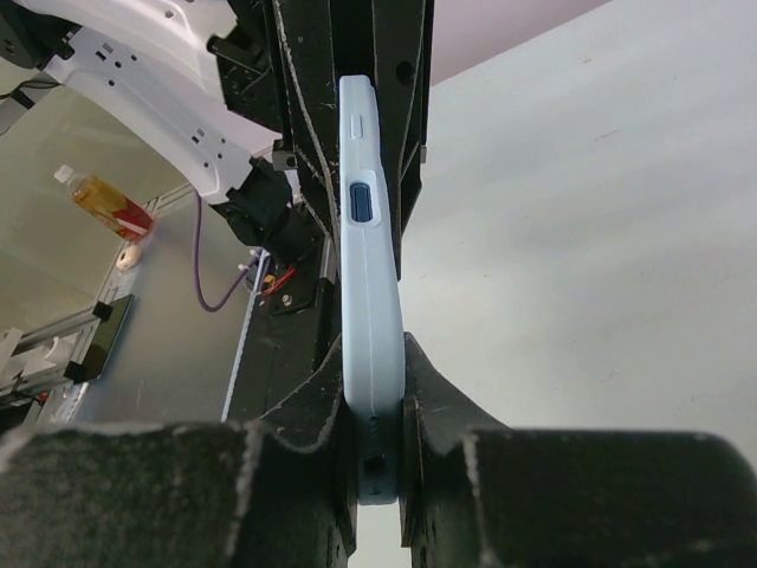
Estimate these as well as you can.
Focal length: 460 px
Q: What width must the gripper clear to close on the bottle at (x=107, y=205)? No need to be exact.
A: Roughly 67 mm.
